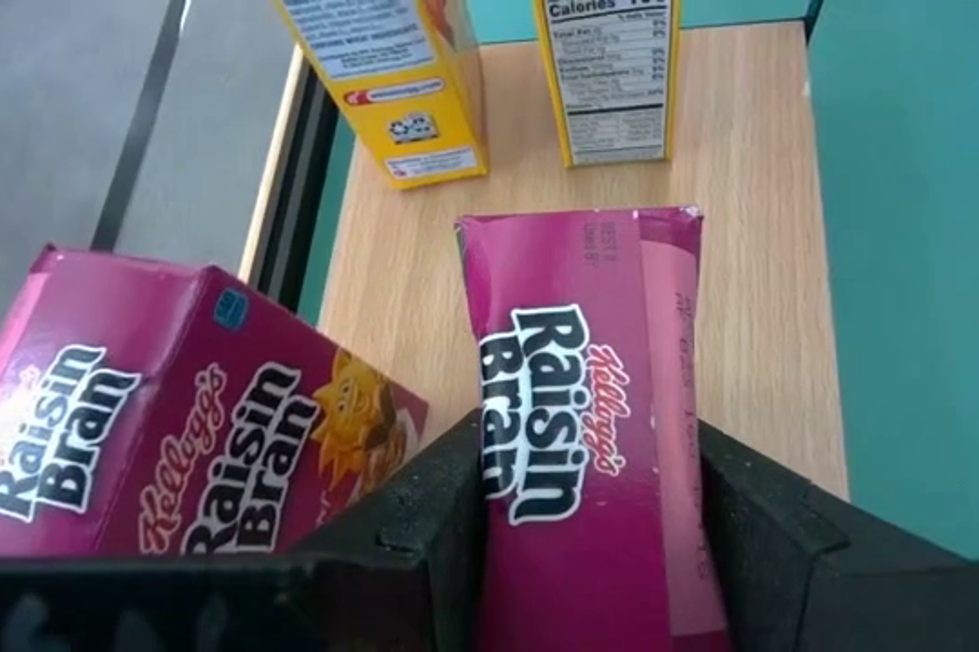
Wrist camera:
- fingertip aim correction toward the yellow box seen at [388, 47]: 5.3 cm to the left, then 7.6 cm up
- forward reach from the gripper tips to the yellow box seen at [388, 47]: 10.2 cm
